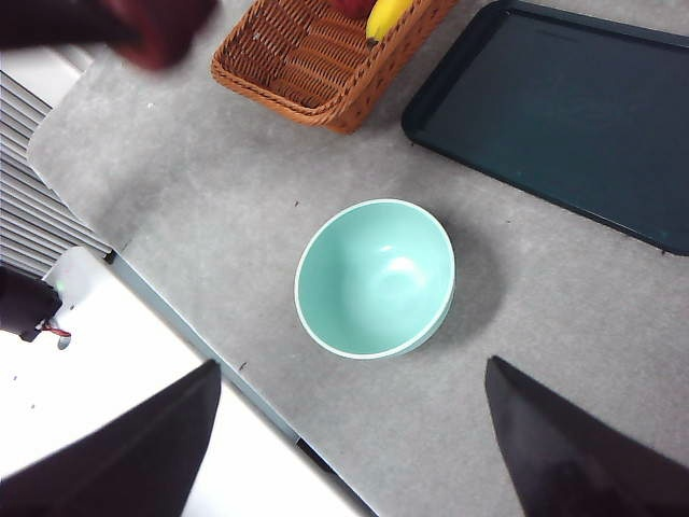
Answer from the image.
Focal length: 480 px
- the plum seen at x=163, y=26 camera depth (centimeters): 21
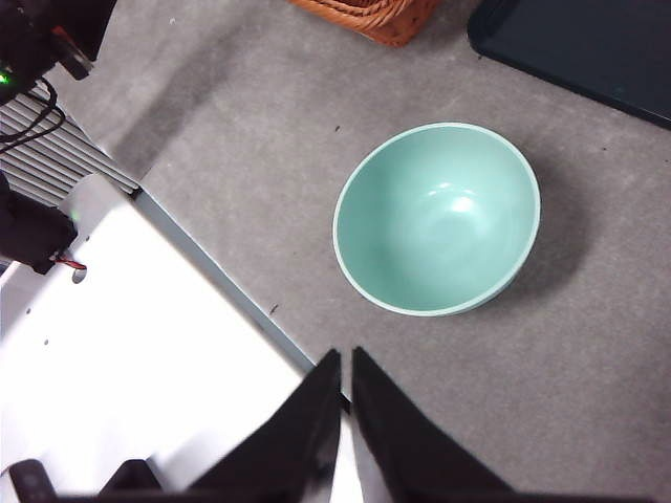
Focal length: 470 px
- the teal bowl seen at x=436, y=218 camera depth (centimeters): 33
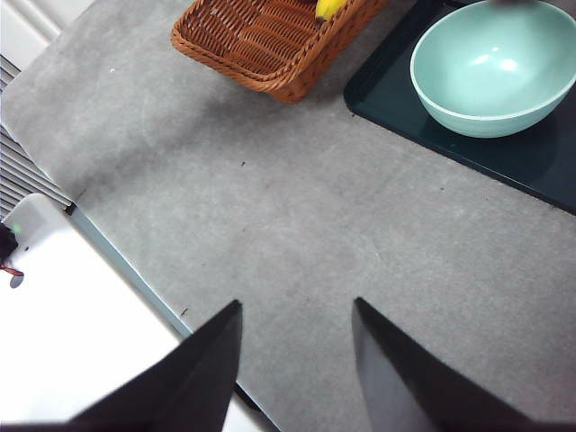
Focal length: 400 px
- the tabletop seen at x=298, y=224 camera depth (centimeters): 37
